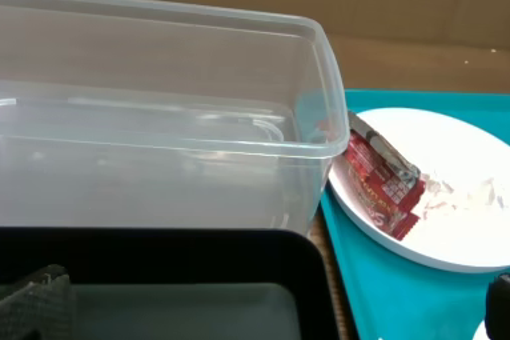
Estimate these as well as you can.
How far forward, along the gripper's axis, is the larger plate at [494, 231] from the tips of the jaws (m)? 0.191 metres.
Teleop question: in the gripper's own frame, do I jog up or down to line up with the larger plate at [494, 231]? Down.
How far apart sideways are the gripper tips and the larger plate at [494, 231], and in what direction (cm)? Right: 16.1 centimetres.
